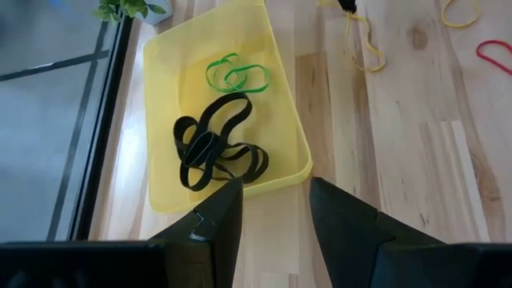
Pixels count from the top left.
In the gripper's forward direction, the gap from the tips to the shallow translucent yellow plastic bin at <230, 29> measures 32.0 centimetres.
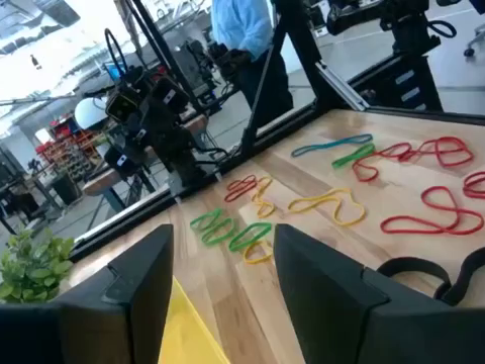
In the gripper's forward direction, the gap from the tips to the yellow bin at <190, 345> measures 17.4 centimetres.
